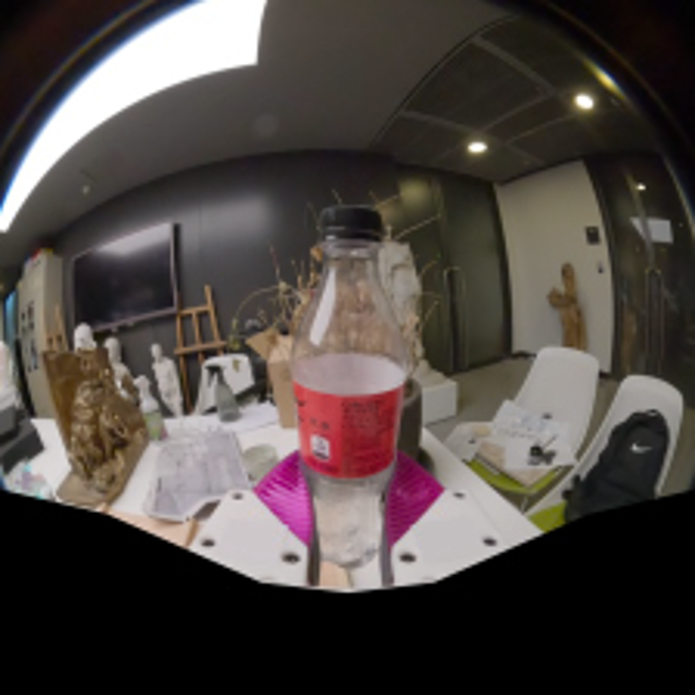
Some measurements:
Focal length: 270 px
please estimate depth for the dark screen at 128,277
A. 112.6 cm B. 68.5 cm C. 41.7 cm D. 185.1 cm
D
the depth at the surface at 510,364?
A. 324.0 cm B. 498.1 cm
A
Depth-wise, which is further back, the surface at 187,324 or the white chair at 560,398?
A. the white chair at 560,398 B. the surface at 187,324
B
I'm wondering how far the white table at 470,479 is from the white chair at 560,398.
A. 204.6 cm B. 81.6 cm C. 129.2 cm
B
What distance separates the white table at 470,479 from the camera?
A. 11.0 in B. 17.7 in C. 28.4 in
B
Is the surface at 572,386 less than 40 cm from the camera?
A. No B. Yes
A
